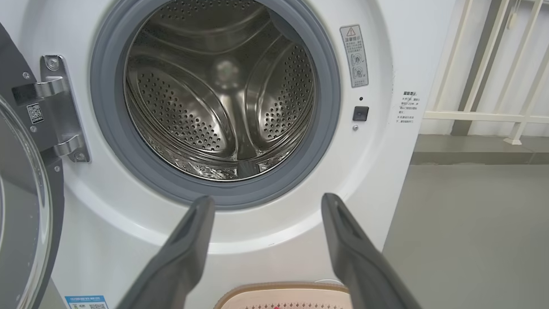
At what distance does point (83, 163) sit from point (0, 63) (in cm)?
16.3

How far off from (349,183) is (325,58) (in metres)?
0.201

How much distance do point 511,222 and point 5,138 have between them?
1.349m

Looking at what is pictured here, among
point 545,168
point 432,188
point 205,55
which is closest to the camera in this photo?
point 205,55

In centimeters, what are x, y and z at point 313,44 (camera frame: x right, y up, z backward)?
(5.1, 14.1, -36.5)

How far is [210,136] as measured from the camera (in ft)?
2.558

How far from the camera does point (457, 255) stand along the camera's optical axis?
2.611 ft

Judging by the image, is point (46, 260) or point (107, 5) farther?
point (107, 5)

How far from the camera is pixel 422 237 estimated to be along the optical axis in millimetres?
868

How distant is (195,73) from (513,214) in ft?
4.084

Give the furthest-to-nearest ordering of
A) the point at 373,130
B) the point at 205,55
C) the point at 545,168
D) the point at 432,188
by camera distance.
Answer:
1. the point at 545,168
2. the point at 432,188
3. the point at 205,55
4. the point at 373,130

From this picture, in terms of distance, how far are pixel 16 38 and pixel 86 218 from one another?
24.9 centimetres

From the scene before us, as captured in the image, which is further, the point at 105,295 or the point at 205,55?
the point at 205,55

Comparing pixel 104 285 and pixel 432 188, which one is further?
pixel 432 188

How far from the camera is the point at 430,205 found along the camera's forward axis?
1.044 meters

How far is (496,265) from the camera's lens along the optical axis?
2.505 feet

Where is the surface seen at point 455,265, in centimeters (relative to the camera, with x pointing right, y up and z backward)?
(52.9, -32.1, -76.0)

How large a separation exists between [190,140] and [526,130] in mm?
1945

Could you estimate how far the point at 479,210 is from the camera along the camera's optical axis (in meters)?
1.029

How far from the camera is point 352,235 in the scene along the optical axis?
81mm

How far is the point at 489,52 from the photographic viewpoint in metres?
1.351

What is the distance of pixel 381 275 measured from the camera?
0.068m

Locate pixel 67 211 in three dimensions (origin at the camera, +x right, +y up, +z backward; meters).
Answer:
(-0.304, -0.084, -0.397)
